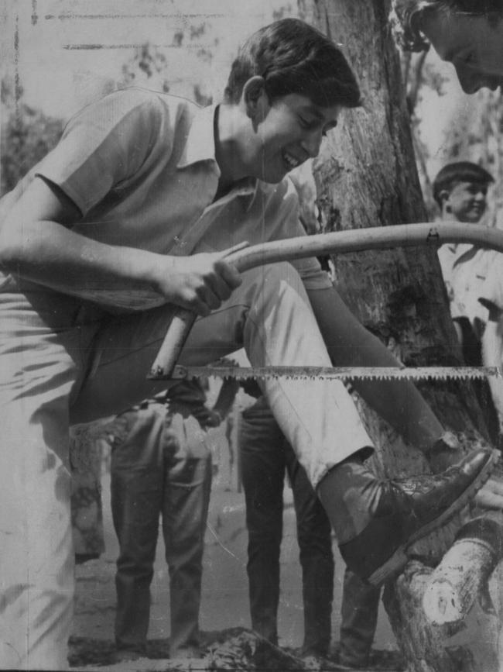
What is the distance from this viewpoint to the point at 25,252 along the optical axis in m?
3.99

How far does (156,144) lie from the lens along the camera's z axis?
4.14 meters

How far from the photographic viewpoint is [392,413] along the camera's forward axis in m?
4.30

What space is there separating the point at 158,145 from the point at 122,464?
48.9 inches

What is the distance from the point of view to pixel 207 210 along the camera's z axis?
4.25 meters

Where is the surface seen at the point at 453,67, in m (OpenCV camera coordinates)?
(0.81, -1.09, 4.38)

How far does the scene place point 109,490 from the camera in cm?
423

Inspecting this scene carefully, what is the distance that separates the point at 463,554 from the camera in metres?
4.30

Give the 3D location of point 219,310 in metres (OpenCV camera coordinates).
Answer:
(-0.12, -0.10, 4.17)

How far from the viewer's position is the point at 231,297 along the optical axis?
13.7 ft

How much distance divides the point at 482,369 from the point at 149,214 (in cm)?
146

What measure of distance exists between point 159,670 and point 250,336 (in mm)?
1343

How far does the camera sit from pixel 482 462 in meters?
4.29

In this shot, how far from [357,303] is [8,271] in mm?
1387

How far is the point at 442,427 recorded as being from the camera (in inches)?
171

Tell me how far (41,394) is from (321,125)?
4.96 feet

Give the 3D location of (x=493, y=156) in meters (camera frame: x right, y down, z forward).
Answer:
(0.97, -0.72, 4.36)

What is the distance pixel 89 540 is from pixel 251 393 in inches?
33.2
